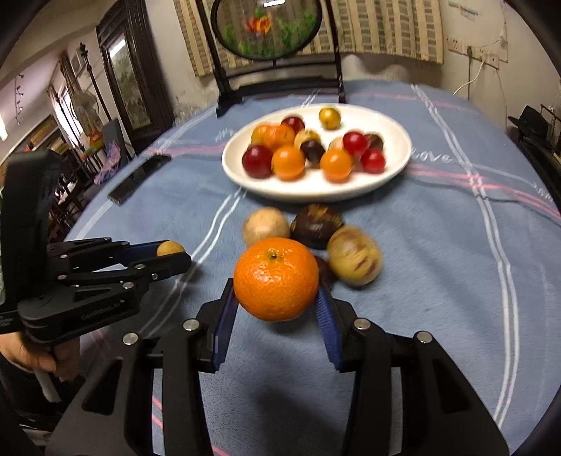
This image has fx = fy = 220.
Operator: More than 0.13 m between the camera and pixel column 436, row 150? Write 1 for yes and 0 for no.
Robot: 1
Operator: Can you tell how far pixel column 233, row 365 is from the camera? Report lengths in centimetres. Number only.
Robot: 13.1
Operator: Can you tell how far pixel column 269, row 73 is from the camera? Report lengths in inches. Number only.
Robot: 40.9
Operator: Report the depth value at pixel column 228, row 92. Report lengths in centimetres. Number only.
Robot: 55.1
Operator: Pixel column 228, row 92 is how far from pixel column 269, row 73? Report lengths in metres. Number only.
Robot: 0.709
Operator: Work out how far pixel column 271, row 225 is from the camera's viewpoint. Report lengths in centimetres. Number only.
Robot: 18.1
